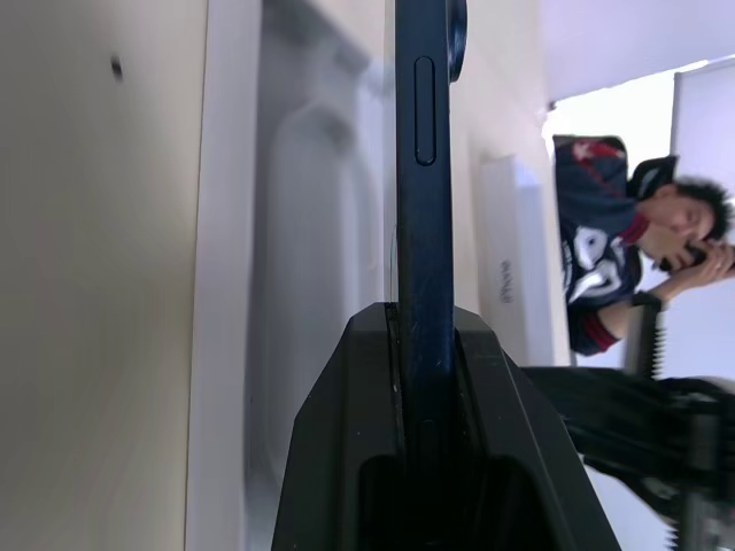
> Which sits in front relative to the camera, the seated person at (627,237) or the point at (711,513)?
It's the point at (711,513).
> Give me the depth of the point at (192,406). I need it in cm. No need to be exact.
The depth is 11 cm.
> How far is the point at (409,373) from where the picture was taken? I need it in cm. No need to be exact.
Its depth is about 7 cm.
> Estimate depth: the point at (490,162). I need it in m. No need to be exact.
It's roughly 0.32 m from the lens.
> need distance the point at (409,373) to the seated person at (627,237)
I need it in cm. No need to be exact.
107 cm
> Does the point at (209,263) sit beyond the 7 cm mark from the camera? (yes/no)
Yes.
